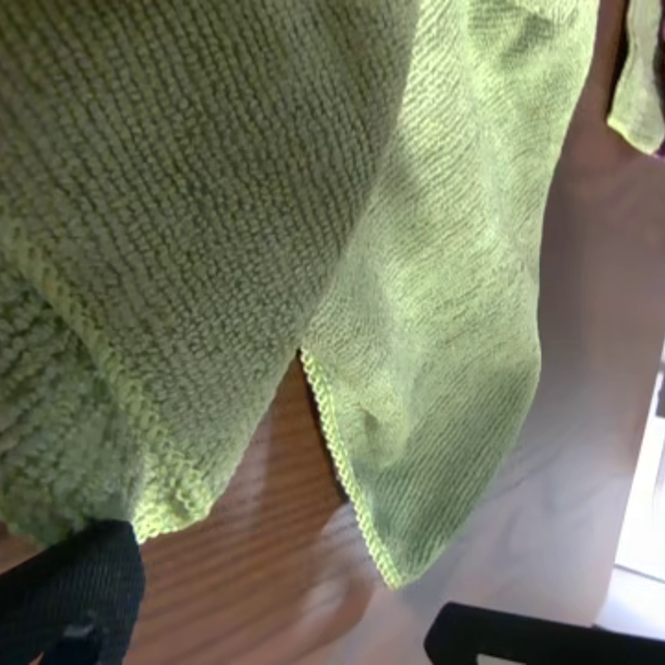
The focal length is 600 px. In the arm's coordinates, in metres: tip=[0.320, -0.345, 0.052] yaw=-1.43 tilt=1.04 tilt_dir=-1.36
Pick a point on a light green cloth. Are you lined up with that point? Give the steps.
Light green cloth: pixel (636, 120)
Where the gripper would land if lowered vertically: (156, 437)
Error right in the image ~ 0.344 m
Error up in the image ~ 0.046 m
Image right, in the arm's axes = (cos(yaw), sin(yaw)) = (cos(-1.43), sin(-1.43)) = (0.140, -0.990)
Image up, in the arm's axes = (-sin(yaw), cos(yaw)) = (0.990, 0.140)
Move = error right * image right + error up * image up = 0.344 * (0.140, -0.990) + 0.046 * (0.990, 0.140) = (0.094, -0.334) m
Goal = tip + move = (0.320, -0.345) + (0.094, -0.334) = (0.414, -0.679) m
Distance to move = sqrt(0.094**2 + (-0.334)**2) = 0.347 m
Lined up (within 0.02 m)? 0.347 >= 0.02, so no
